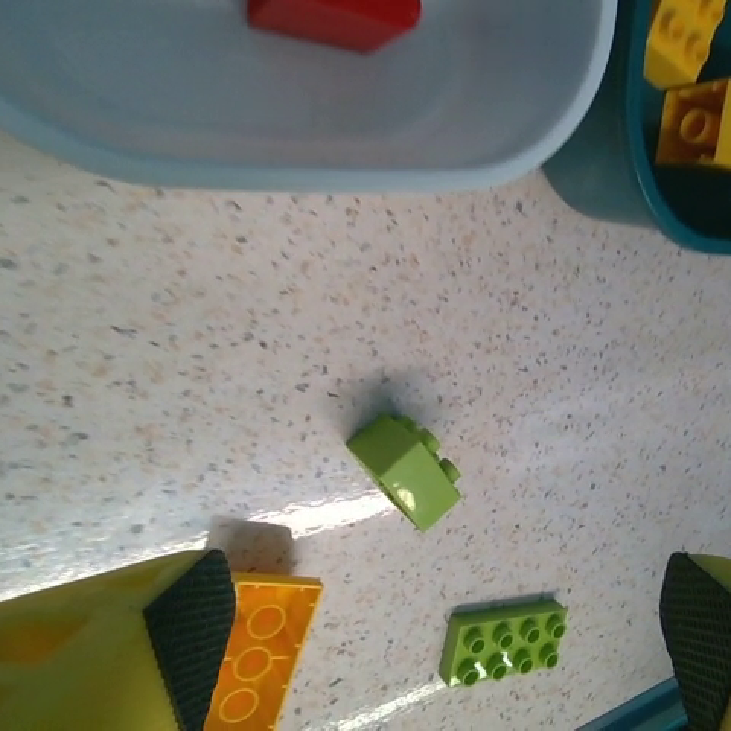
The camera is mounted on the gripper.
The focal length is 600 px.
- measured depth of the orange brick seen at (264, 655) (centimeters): 20
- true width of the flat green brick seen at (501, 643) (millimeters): 35
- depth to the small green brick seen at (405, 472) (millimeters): 203
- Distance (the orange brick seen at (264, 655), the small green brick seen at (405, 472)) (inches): 3
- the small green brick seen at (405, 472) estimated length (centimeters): 4
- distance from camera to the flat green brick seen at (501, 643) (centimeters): 27
